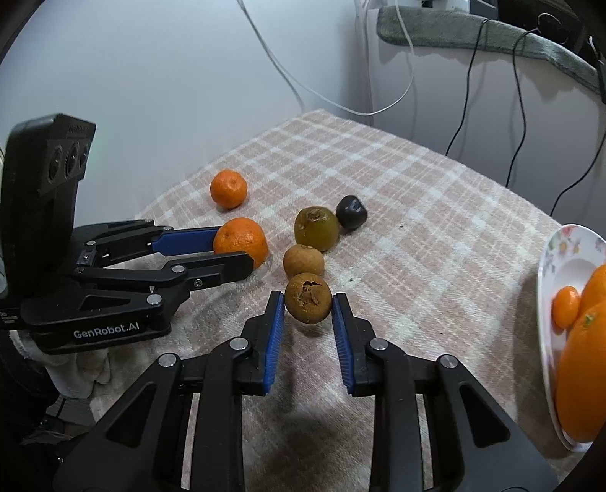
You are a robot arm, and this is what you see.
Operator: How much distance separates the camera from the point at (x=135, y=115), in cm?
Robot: 19.9 centimeters
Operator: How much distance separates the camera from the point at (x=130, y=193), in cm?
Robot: 24.8 centimeters
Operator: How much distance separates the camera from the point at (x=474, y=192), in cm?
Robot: 17.6 centimeters
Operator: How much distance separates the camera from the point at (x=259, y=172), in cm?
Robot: 25.5 centimeters
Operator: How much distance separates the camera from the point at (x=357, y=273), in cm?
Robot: 15.3 centimeters
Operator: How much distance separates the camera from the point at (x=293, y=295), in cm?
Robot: 11.9 centimeters
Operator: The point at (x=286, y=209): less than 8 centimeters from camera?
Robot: no
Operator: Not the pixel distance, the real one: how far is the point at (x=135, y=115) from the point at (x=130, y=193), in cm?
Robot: 10.5 centimeters
